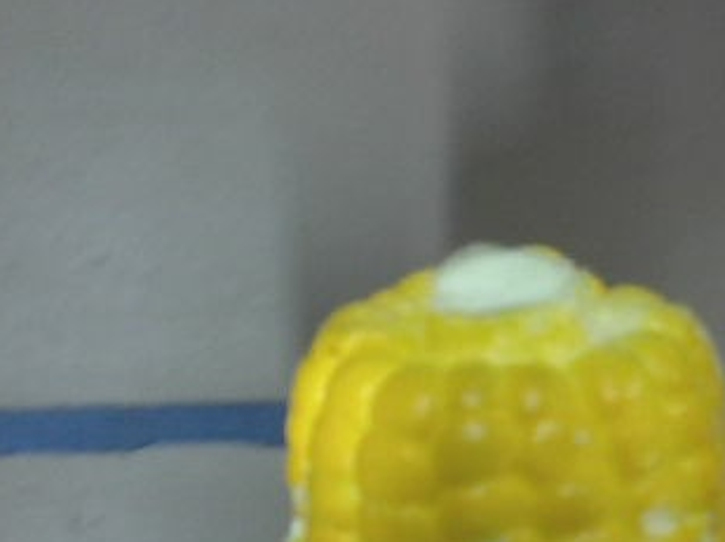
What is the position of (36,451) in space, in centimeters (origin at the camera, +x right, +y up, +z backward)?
(-6.8, -3.8, -23.2)

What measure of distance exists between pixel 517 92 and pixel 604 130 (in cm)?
2.0

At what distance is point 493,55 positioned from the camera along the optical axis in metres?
0.220

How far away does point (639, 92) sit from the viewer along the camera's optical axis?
8.71 inches

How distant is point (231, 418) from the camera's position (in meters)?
0.231

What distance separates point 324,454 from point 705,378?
0.128 ft

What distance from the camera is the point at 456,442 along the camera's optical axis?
98 mm

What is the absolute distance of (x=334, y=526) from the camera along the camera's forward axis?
0.105m

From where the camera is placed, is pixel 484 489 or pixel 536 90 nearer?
pixel 484 489

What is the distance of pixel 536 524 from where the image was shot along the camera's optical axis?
9.7cm

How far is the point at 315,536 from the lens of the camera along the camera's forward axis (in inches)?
4.25

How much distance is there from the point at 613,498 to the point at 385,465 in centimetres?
2.1

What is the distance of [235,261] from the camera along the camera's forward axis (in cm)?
22.6

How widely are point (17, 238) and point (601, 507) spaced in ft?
0.522

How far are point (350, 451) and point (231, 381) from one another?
0.425 feet

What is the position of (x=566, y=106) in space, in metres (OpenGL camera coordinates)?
(0.042, 0.034, -0.222)

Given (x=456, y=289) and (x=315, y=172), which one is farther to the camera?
(x=315, y=172)

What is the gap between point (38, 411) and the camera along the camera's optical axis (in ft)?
0.756

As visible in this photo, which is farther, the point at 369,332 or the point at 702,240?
the point at 702,240

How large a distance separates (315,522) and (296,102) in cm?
12.8

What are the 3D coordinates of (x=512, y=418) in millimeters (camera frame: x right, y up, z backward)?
(14, -13, -98)
